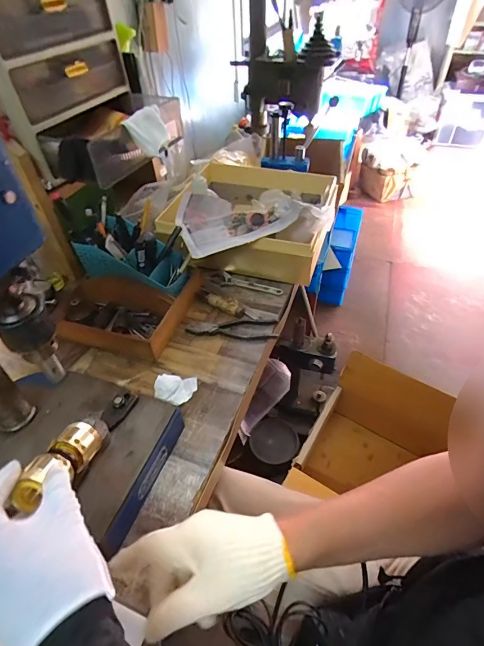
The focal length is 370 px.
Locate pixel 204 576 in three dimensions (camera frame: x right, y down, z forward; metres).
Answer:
(-0.034, 0.224, 0.324)

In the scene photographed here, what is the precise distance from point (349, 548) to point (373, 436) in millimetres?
709

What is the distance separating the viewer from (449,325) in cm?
165.1

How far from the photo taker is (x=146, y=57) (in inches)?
44.32

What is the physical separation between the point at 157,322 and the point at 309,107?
129.0 centimetres

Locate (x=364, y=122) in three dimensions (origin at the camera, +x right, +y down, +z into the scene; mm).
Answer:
(827, -1346, 2469)

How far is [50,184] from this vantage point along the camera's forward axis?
60.8cm

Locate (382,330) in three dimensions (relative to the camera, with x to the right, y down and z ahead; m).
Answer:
(0.615, 0.031, 1.601)

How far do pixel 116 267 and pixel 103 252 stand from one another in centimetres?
3.1

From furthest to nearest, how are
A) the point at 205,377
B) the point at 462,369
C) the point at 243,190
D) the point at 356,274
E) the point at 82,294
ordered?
the point at 356,274 > the point at 462,369 > the point at 243,190 > the point at 82,294 > the point at 205,377

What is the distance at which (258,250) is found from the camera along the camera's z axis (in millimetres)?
678

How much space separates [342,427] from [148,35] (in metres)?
1.269

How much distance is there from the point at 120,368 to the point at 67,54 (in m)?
0.593

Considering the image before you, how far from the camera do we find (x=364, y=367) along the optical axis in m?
0.843

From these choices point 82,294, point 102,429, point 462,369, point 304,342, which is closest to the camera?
point 102,429

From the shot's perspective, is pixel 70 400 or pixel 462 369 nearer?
pixel 70 400

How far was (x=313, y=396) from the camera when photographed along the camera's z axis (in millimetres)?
1249

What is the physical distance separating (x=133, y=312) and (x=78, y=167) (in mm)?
249

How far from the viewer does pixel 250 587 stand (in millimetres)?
314

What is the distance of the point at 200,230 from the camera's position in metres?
0.653

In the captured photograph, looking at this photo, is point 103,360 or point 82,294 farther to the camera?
point 82,294

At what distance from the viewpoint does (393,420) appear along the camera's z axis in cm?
91.7

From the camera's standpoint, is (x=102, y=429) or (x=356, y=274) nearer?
(x=102, y=429)
